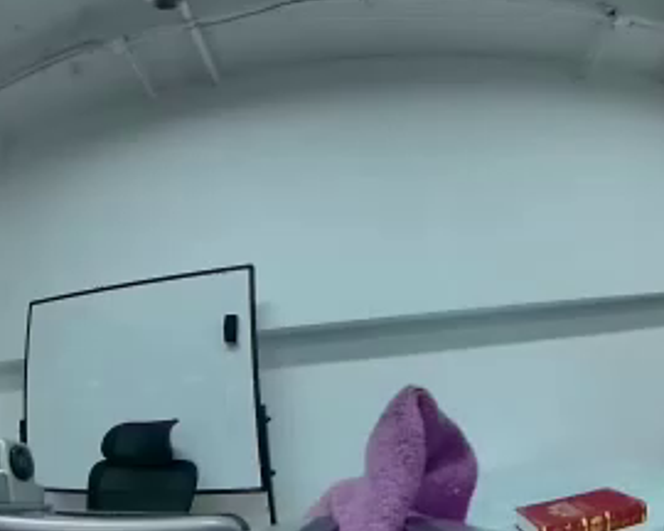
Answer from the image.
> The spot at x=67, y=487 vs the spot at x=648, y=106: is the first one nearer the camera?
Yes
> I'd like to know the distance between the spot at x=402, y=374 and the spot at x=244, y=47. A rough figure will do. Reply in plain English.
Around 1.9 meters, point to point.
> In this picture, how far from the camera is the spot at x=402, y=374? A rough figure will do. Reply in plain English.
1.6 meters or so.
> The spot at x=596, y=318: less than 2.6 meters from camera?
Yes
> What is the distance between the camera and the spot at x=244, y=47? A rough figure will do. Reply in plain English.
About 2.0 meters from the camera.
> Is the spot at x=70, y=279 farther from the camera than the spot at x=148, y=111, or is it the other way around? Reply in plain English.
The spot at x=148, y=111 sits farther back.
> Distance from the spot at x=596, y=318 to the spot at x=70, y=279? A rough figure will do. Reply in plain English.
Around 2.7 meters, point to point.
